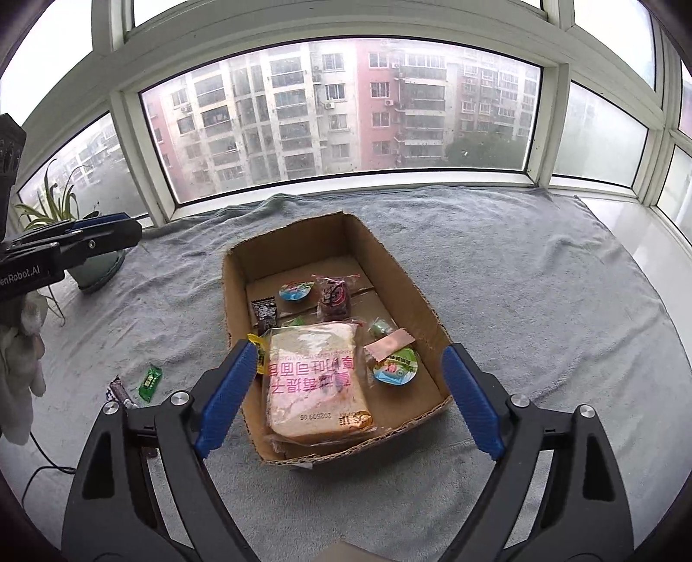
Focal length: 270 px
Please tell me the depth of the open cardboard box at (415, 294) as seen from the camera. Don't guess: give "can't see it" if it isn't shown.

24 cm

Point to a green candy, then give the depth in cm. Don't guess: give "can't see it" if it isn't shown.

(150, 383), 23 cm

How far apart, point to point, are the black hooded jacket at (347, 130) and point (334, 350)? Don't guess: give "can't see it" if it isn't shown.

can't see it

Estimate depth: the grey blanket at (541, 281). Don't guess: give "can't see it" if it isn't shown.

31 cm

